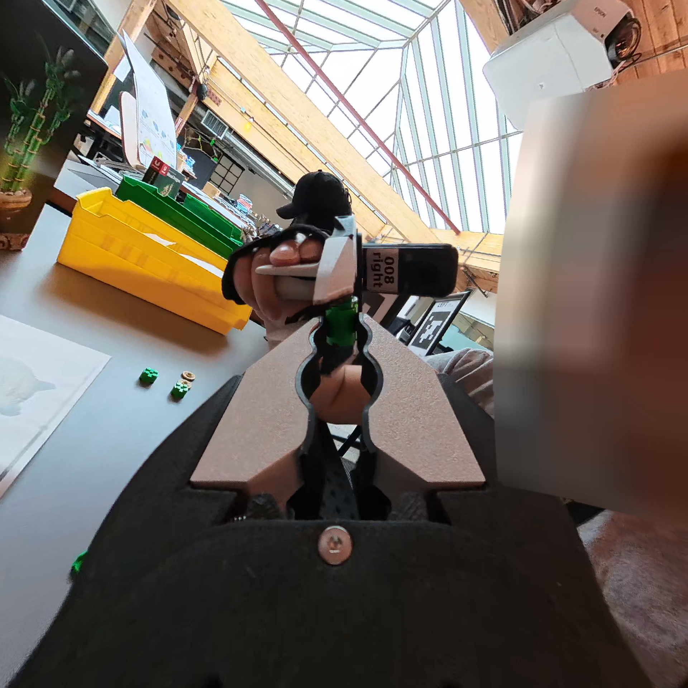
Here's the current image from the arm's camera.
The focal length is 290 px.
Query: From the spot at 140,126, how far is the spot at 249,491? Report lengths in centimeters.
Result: 149.2 centimeters
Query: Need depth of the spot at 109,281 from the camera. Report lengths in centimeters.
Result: 45.5 centimeters
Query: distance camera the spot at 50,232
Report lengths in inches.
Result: 18.9 inches
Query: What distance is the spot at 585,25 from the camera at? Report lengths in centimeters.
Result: 137.3 centimeters
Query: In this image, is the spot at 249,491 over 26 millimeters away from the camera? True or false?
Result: True
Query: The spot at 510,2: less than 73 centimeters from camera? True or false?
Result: False
